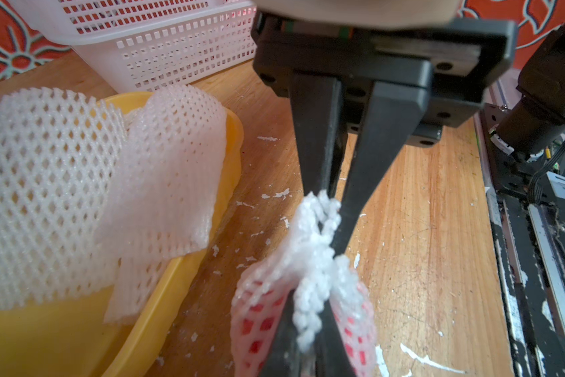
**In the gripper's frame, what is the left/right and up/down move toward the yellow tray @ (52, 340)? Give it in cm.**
left 19.6 centimeters, down 9.6 centimeters

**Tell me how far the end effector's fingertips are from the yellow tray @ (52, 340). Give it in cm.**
about 22.1 centimeters

